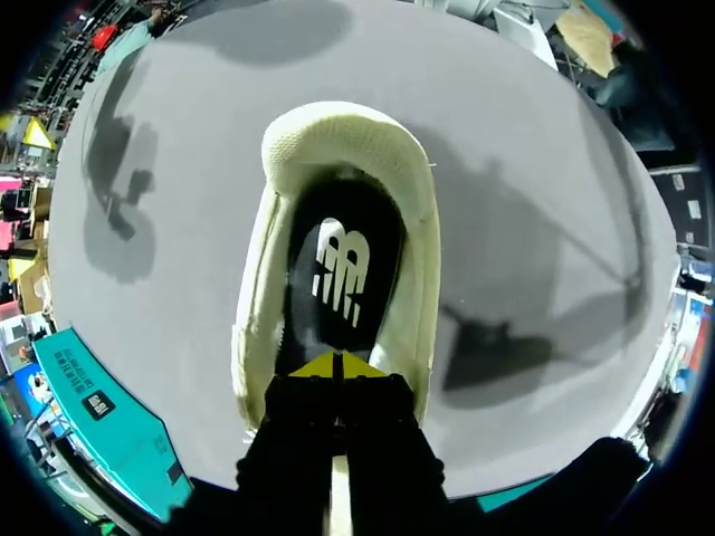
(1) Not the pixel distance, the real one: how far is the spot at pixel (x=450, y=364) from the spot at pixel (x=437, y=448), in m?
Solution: Approximately 0.12 m.
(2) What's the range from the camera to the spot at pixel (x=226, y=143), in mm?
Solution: Approximately 164 mm.
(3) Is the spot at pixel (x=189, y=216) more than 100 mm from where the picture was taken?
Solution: Yes.
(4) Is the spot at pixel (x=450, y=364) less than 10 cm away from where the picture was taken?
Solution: No.
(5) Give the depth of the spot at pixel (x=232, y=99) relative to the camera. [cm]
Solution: Approximately 16 cm.
